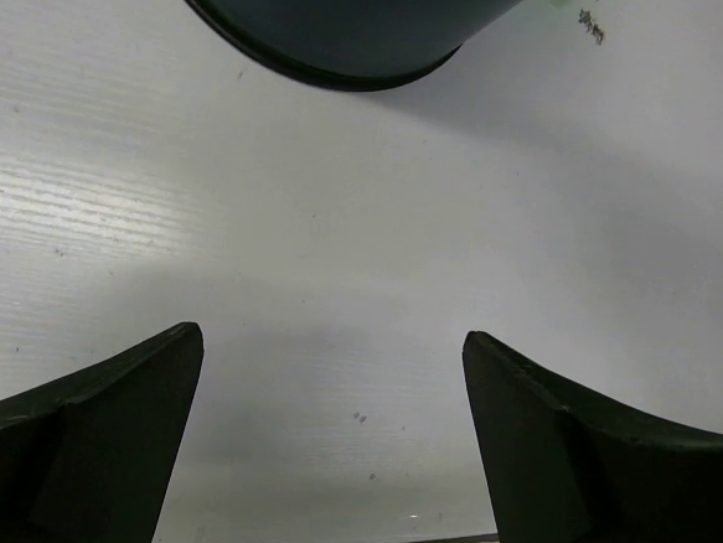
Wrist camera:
* **the point at 304,502 vs the point at 107,13 closest:** point at 107,13
* **the point at 590,145 vs the point at 179,244 closest:** point at 179,244
* **the point at 304,184 vs the point at 696,372 closest:** point at 304,184
* **the point at 268,313–the point at 696,372 distance (m):** 0.393
* **depth to the point at 268,313 (m):** 0.274
* **real distance the point at 179,244 to the point at 107,13 (m):** 0.118
* **the point at 590,145 / the point at 304,184 distance (m):** 0.234
